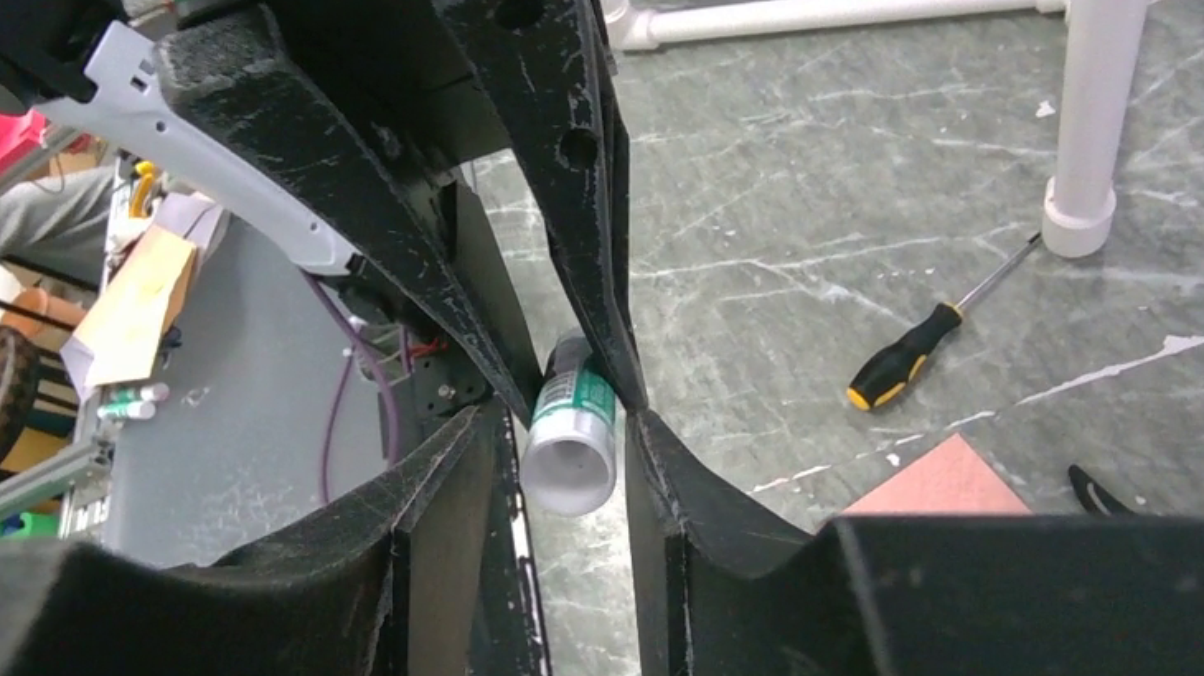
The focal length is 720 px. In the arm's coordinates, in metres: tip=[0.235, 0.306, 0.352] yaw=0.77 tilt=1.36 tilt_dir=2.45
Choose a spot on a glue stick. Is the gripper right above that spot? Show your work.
Glue stick: at (571, 452)
Going straight down, the gripper lands at: (559, 424)
Offset right in the image ≈ 0.003 m
Offset up in the image ≈ -0.007 m
Image right, in the arm's axes = (cos(yaw), sin(yaw)) = (cos(0.77), sin(0.77)) = (0.718, 0.696)
Image up, in the arm's axes = (-sin(yaw), cos(yaw)) = (-0.696, 0.718)
Move = offset right × image right + offset up × image up = 0.003 × (0.718, 0.696) + (-0.007) × (-0.696, 0.718) = (0.007, -0.003) m
Target = tip + move = (0.235, 0.306) + (0.007, -0.003) = (0.242, 0.303) m
Length of the move = √(0.007² + (-0.003)²) = 0.008 m
Lined up (within 0.02 m)? 0.008 < 0.02, so yes
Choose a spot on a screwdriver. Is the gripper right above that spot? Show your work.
Screwdriver: at (886, 375)
Going straight down, the gripper lands at: (559, 424)
Offset right in the image ≈ 0.054 m
Offset up in the image ≈ 0.125 m
Image right, in the arm's axes = (cos(yaw), sin(yaw)) = (cos(0.77), sin(0.77)) = (0.718, 0.696)
Image up, in the arm's axes = (-sin(yaw), cos(yaw)) = (-0.696, 0.718)
Move = offset right × image right + offset up × image up = 0.054 × (0.718, 0.696) + 0.125 × (-0.696, 0.718) = (-0.048, 0.127) m
Target = tip + move = (0.235, 0.306) + (-0.048, 0.127) = (0.187, 0.433) m
Length of the move = √((-0.048)² + 0.127²) = 0.136 m
Lined up (within 0.02 m)? 0.136 ≥ 0.02, so no
